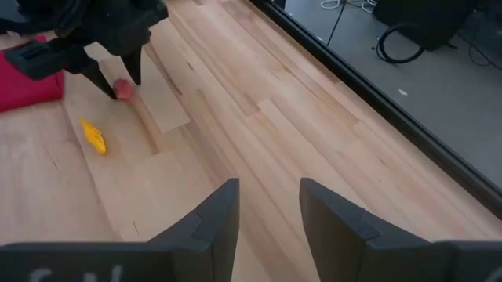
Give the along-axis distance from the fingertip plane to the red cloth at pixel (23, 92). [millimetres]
Close to 241 mm.
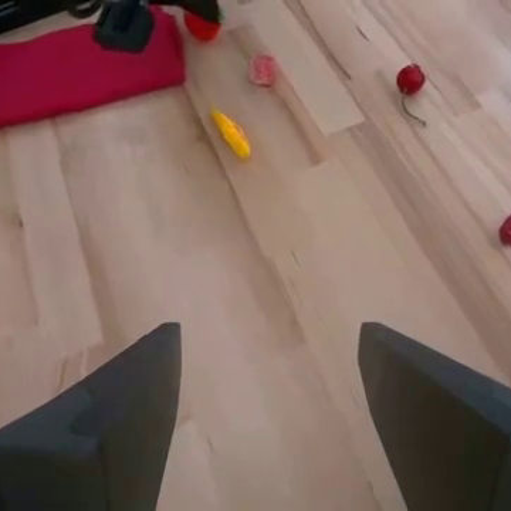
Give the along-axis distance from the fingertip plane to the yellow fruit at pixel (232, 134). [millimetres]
Close to 326 mm.
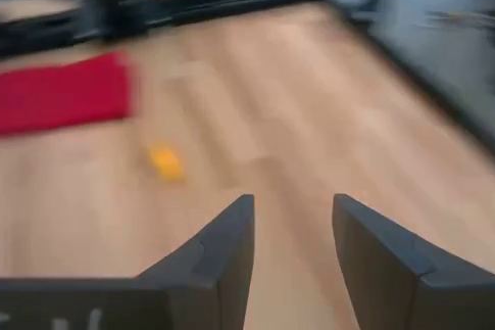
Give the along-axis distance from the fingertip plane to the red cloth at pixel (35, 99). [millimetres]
Close to 312 mm.
